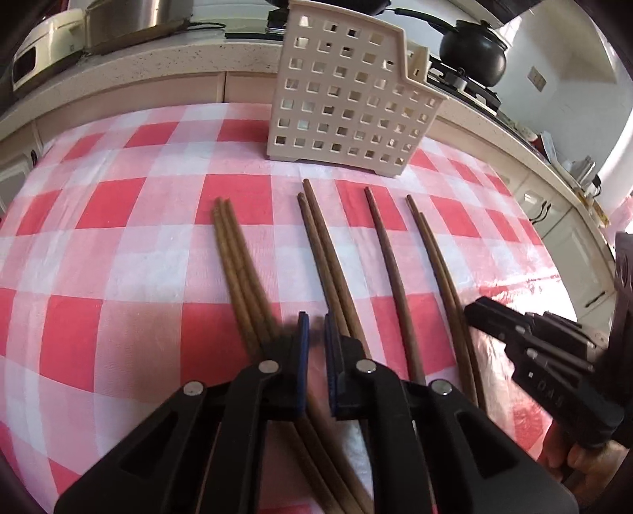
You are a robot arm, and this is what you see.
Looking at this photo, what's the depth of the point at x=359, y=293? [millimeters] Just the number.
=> 152
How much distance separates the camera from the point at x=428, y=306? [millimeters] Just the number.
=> 159
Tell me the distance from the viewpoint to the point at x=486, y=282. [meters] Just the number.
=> 0.190
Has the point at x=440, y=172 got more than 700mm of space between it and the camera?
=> Nope
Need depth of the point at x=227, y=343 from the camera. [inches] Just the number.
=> 4.6
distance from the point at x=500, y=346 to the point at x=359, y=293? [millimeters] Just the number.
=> 139
